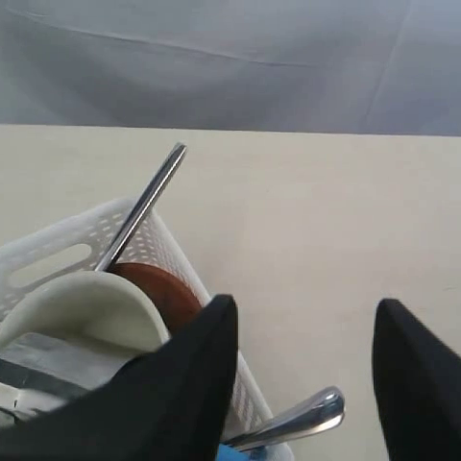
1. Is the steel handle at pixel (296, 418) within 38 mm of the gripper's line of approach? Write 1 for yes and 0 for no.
0
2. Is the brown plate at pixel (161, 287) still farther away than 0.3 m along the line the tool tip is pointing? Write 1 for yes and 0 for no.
0
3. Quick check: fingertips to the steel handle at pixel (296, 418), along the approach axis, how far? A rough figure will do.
Approximately 7 cm
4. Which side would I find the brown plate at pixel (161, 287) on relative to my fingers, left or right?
Left
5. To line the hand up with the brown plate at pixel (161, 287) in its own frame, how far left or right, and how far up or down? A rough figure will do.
9 cm to the left, 8 cm down
